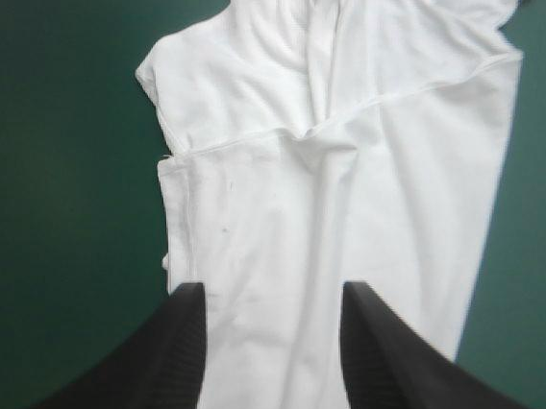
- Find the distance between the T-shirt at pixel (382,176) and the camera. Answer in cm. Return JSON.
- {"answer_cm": 36.8}
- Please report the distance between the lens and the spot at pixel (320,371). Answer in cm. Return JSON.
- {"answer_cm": 33.8}
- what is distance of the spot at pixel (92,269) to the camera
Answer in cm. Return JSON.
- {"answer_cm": 37.3}
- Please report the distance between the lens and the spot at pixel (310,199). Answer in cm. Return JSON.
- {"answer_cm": 36.7}
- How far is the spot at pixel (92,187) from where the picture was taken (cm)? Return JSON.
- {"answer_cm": 38.9}
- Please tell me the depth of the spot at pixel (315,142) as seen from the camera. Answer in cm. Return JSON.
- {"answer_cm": 36.6}
